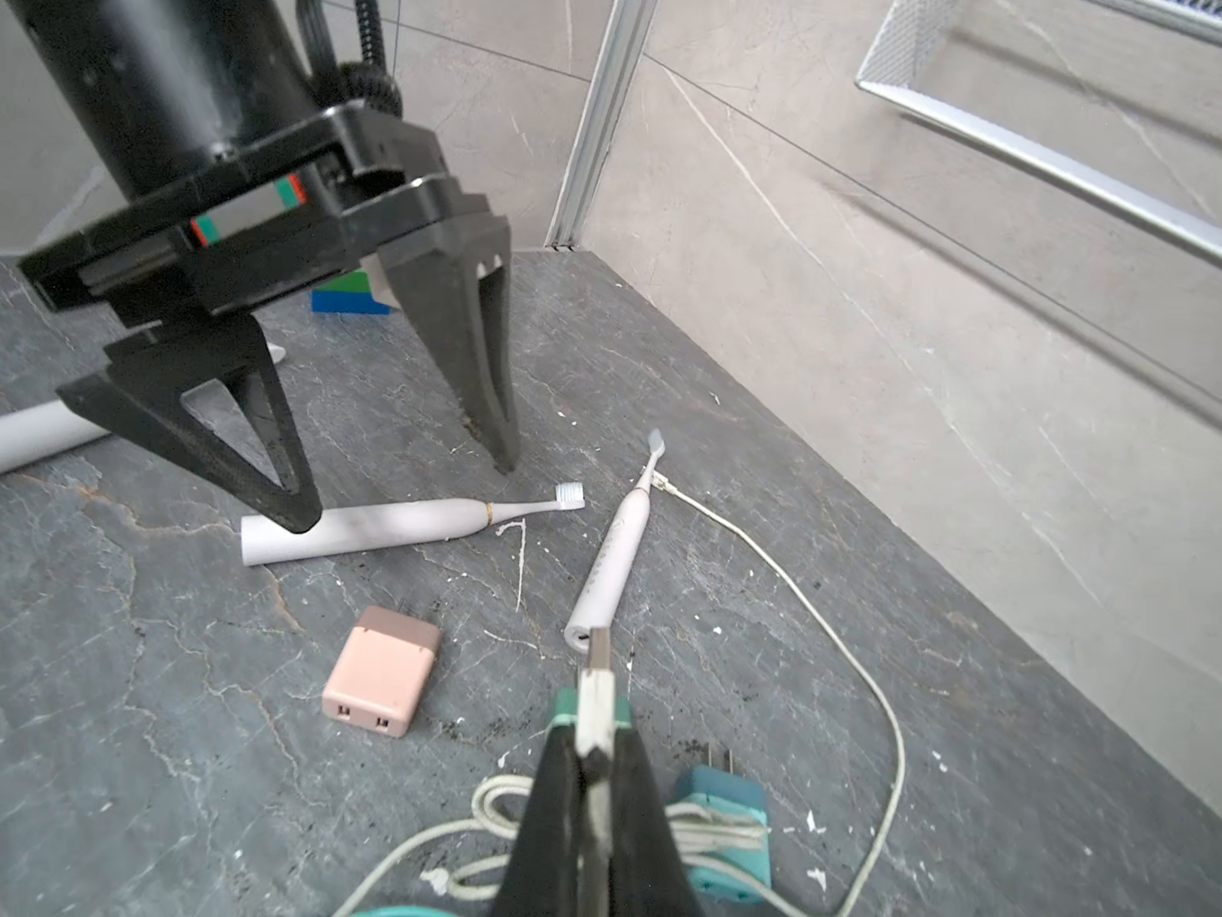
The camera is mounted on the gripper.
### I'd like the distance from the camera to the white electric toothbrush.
Roughly 29.4 centimetres.

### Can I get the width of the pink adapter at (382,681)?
Roughly 4.1 centimetres.

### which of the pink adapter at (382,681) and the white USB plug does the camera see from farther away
The pink adapter is farther.

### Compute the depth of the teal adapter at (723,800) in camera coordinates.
Looks like 25.5 centimetres.

